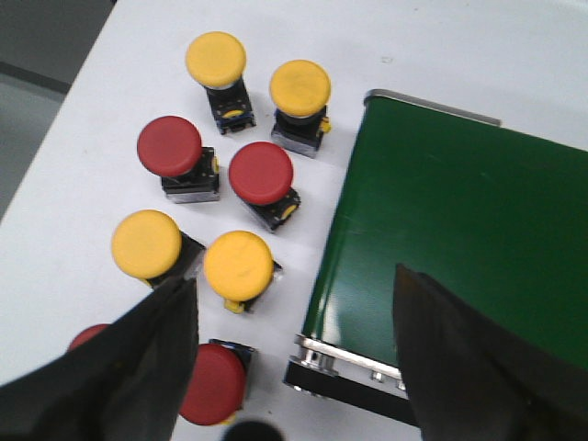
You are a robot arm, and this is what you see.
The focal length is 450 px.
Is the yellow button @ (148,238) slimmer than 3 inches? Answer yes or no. Yes.
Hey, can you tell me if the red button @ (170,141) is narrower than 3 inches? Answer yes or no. Yes.
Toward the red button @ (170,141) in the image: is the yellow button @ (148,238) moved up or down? Up.
